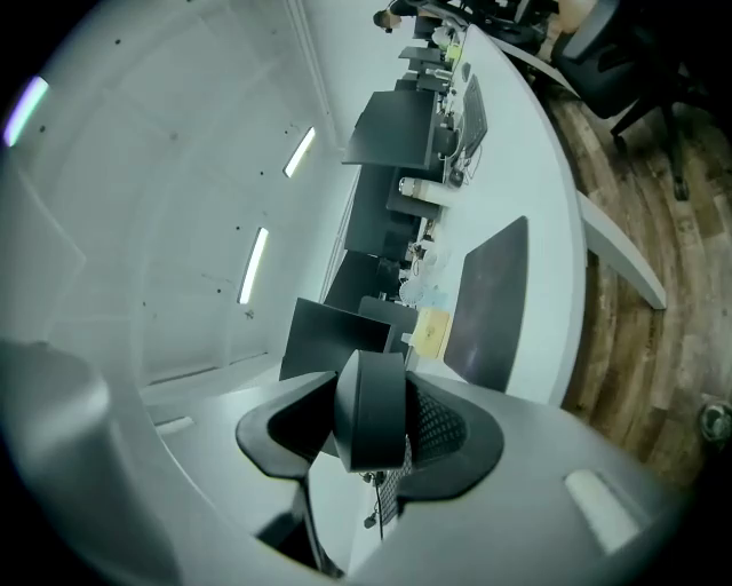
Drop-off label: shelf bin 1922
Looking at this photo, what's the depth of the dark mouse near (371,414)? A rough figure will do. Write numbers in words.

Six centimetres

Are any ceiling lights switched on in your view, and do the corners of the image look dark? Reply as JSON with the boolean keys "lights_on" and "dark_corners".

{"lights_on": true, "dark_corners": true}

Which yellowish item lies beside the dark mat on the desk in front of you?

A flat, yellowish item that looks like a pad or an envelope lies next to the dark mat.

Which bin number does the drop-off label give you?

Bin 1922

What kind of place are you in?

You are in an office-like room with a long white desk, monitors and a wood-look floor.

